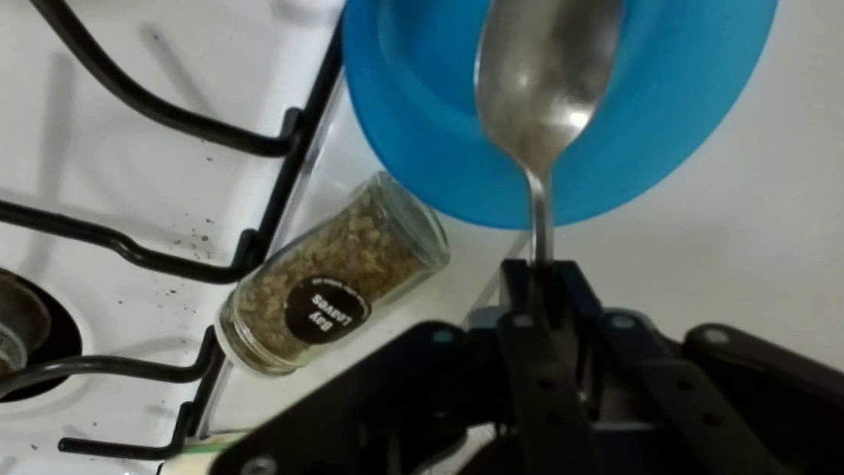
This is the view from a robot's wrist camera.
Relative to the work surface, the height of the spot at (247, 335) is 4.3 centimetres.
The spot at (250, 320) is 4.1 centimetres above the work surface.
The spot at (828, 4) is 0.0 centimetres above the work surface.
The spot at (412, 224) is 3.7 centimetres above the work surface.
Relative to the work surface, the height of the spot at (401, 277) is 4.5 centimetres.
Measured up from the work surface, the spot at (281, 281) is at 3.9 centimetres.
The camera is 20.2 centimetres above the work surface.
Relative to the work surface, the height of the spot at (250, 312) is 4.0 centimetres.
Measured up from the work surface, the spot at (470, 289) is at 0.0 centimetres.
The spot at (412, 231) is 4.0 centimetres above the work surface.
